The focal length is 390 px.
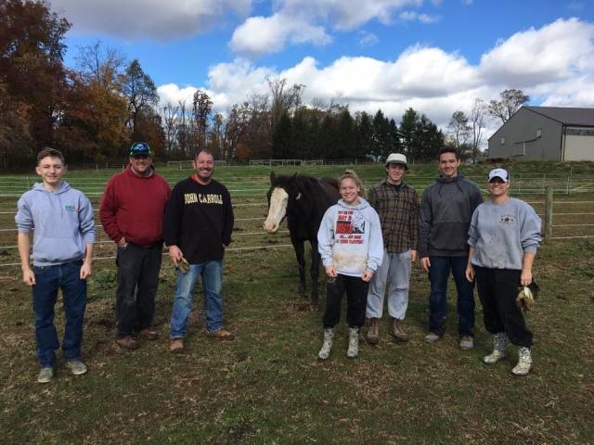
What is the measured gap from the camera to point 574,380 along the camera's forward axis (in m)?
3.24

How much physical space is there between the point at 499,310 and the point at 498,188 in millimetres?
1036

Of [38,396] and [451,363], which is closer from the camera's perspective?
[38,396]

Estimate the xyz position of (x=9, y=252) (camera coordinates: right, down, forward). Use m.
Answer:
(-5.39, 0.57, 7.34)

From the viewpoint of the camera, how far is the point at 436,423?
2.71m

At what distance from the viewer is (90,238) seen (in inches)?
127

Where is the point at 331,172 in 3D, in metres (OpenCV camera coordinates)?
(2.80, -3.99, 31.45)

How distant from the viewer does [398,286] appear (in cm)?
394

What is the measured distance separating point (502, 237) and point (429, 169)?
29454mm

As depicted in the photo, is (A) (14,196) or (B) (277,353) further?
(A) (14,196)

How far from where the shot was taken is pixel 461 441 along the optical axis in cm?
254

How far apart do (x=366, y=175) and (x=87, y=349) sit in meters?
27.6

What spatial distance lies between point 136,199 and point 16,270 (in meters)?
4.12

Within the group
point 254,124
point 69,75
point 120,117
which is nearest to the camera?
point 69,75

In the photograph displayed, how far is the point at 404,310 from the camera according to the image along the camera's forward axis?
13.1ft

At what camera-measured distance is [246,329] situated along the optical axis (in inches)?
167

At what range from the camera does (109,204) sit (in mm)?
3572

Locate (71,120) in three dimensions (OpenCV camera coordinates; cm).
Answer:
(-2341, -1053, 4053)

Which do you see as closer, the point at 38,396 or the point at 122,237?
the point at 38,396

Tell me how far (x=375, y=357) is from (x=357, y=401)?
29.4 inches

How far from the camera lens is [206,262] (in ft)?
12.3

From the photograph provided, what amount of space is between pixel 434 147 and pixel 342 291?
200 feet

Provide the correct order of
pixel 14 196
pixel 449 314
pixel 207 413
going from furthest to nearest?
pixel 14 196 → pixel 449 314 → pixel 207 413
